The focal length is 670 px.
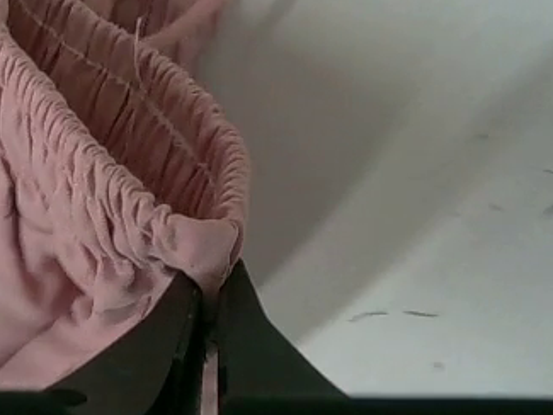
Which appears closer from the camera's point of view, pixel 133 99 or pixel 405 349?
pixel 133 99

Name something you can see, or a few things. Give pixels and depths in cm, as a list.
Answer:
- gathered waistband [67,113]: 15.5 cm

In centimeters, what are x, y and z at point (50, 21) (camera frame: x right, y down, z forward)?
(-6.1, -5.0, 17.5)

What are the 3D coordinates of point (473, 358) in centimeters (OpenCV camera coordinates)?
(8.0, 6.1, 27.4)

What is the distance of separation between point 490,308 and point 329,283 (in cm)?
6.3

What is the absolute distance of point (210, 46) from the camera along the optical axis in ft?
0.792

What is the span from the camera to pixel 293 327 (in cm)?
29.0

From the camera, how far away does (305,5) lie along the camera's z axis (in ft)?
0.744

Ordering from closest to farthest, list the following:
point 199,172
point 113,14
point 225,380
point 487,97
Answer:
point 225,380 < point 199,172 < point 113,14 < point 487,97

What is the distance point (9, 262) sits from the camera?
186mm

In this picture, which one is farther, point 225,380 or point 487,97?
point 487,97

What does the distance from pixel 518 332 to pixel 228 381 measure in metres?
0.209

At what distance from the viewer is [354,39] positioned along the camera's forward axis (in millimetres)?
228

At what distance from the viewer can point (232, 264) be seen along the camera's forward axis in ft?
0.450

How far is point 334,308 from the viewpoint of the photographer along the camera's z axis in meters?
0.280

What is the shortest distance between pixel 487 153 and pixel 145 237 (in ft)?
0.464

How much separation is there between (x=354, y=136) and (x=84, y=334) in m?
0.118

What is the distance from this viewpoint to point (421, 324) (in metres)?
0.273
